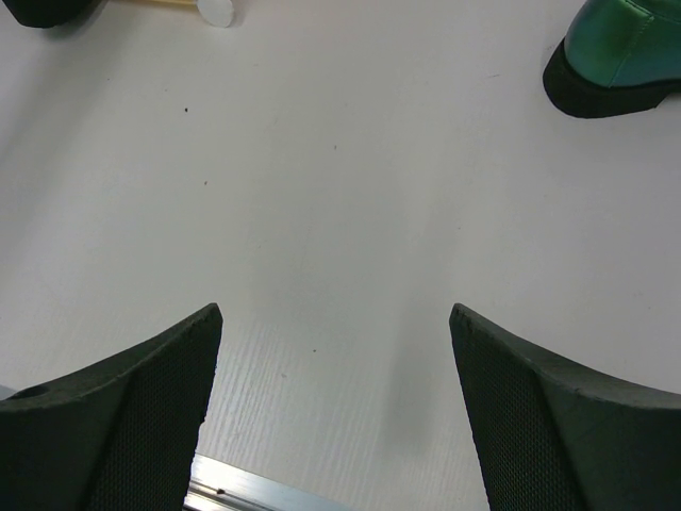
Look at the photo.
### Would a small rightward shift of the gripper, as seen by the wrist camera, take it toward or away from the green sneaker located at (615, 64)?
Toward

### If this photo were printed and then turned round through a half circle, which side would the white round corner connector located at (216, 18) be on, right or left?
Right

